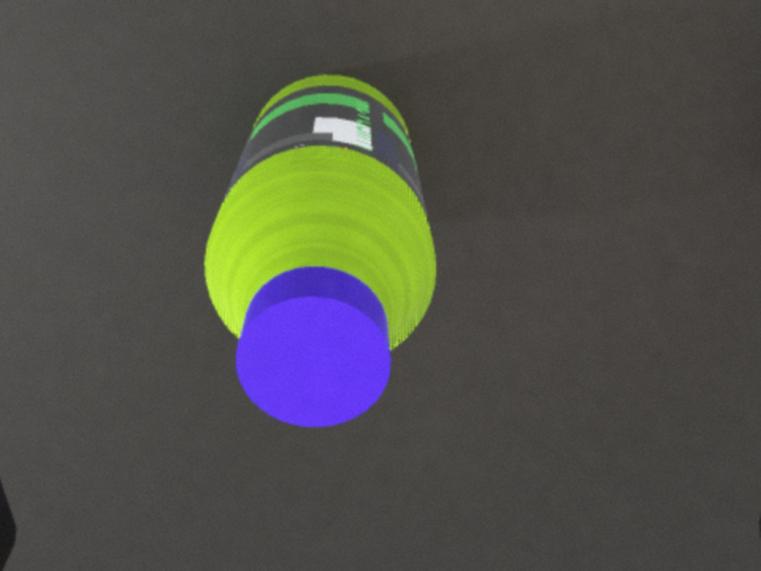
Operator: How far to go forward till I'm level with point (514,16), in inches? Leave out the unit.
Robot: 7.4
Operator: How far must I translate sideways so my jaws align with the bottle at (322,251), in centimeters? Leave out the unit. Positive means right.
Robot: -1.2
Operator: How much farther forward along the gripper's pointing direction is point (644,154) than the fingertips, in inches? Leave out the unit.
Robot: 7.3
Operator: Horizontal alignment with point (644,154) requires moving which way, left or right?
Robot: right
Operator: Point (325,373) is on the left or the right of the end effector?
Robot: left
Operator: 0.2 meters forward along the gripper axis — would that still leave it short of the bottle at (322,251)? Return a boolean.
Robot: False
